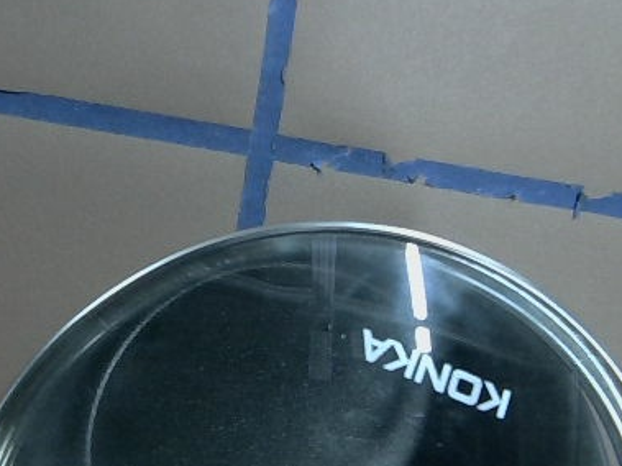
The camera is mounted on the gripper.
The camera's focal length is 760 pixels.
Estimate the distance from the camera to pixel (338, 187). A rough figure will do. Roughly 12 in.
So how much further back is pixel (516, 223) than pixel (10, 437), then? A rough figure will do. By about 3 in.
please estimate depth for pixel (371, 58)
A rough figure will do. Approximately 12 in.
Would pixel (245, 164) be more than 20 in from the camera in this shot? No
